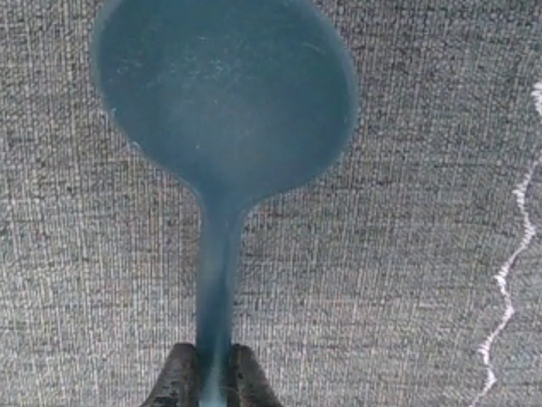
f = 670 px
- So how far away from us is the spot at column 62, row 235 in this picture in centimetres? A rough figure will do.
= 15
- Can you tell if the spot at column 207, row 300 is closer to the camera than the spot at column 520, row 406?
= yes
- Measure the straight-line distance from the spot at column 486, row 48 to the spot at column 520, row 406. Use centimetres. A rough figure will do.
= 9
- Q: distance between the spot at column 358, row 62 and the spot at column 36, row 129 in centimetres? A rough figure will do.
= 7
